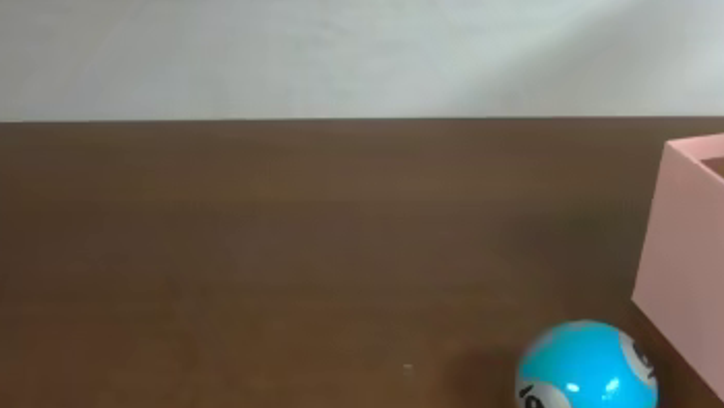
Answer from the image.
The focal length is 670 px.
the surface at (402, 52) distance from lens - 597mm.
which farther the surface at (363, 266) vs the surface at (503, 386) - The surface at (363, 266).
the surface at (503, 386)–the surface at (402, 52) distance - 352mm.
